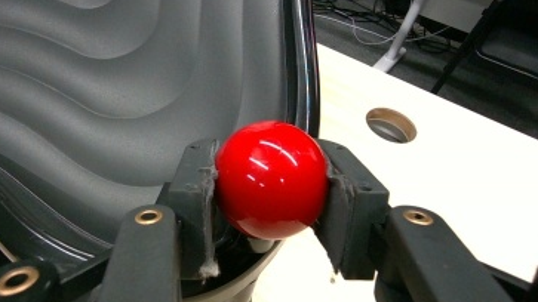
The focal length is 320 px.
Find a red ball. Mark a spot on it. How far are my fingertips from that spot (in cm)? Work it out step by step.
Where the fingertips would meet: at (260, 164), depth ≈ 11.2 cm
Red ball: at (271, 165), depth ≈ 8.4 cm
Ahead = object depth - fingertip depth = 8.4 - 11.2 = -2.8 cm
Right of the fingertips ≈ 0.1 cm
Down from the fingertips ≈ -0.2 cm
Total distance = sqrt(ahead^2 + right^2 + down^2) = sqrt((-2.8)^2 + 0.1^2 + (-0.2)^2) = 2.8 cm
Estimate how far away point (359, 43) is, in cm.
165.7
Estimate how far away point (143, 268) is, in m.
0.056
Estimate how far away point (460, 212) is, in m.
0.254
